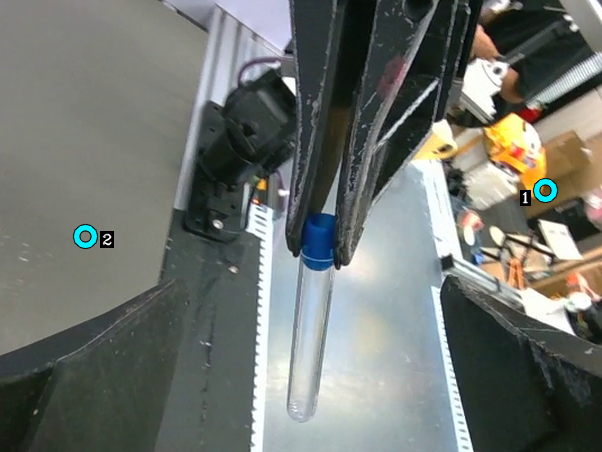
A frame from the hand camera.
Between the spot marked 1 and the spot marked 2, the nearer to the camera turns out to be the spot marked 2.
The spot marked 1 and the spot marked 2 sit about 433.5 centimeters from each other.
